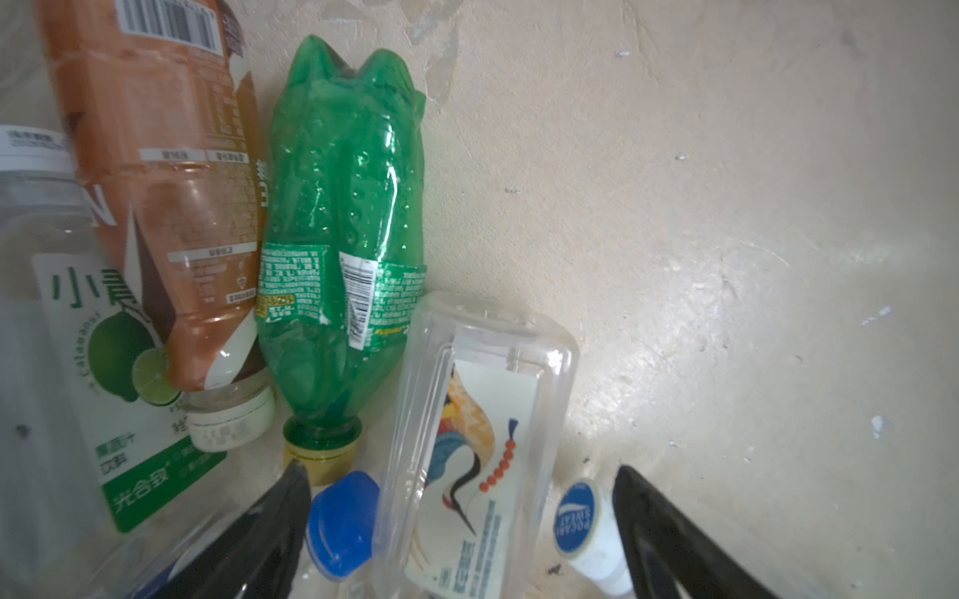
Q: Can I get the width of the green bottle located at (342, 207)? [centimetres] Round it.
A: 6
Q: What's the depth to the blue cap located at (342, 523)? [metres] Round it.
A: 0.13
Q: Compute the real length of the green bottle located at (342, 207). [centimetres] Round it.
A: 14
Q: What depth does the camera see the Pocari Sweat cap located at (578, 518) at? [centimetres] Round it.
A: 13
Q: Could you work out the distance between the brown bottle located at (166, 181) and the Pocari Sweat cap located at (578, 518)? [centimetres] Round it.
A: 19
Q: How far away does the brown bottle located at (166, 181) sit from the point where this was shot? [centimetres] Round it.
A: 11
